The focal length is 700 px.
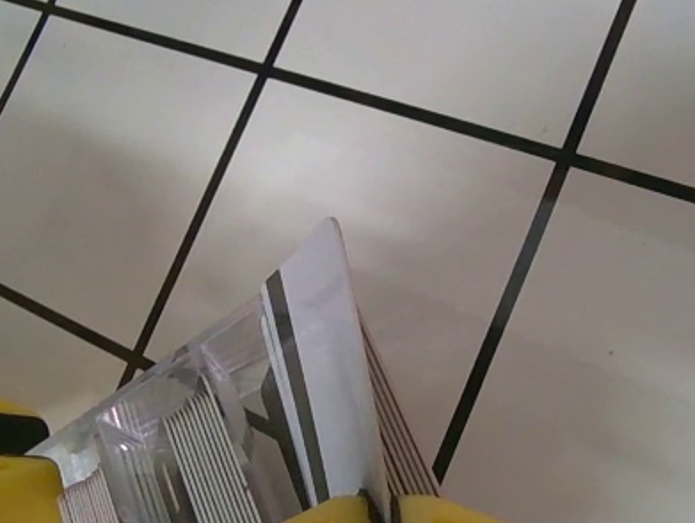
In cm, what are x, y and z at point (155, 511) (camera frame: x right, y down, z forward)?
(-4.0, 5.2, 14.7)

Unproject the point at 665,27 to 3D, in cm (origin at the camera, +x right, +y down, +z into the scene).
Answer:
(8.6, -6.3, 18.7)

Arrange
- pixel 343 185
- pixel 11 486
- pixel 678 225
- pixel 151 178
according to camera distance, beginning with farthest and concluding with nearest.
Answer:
pixel 151 178
pixel 343 185
pixel 678 225
pixel 11 486

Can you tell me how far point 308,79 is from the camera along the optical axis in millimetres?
222

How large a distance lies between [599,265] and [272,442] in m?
0.099

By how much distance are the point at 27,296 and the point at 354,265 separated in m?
0.116

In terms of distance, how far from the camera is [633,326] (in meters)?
0.173

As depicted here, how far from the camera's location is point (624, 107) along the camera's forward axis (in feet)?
0.611

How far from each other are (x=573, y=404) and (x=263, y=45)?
5.76 inches

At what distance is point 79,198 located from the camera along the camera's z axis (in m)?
0.241

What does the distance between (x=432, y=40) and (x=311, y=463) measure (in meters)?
0.138

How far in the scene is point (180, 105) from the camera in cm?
23.6

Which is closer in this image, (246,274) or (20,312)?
(246,274)

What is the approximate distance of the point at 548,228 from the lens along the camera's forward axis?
18.6 centimetres

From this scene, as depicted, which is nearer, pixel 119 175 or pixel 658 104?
pixel 658 104

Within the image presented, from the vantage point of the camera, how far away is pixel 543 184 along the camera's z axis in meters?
0.189

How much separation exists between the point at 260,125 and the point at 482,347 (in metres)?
0.099

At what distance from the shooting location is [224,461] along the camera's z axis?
13.7cm

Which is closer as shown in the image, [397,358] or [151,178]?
[397,358]

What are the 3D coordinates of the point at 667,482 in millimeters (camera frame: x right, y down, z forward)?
(76, 53, 162)

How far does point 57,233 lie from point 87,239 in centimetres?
1.3

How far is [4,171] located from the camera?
25.5 cm

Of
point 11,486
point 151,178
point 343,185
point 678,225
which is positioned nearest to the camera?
point 11,486
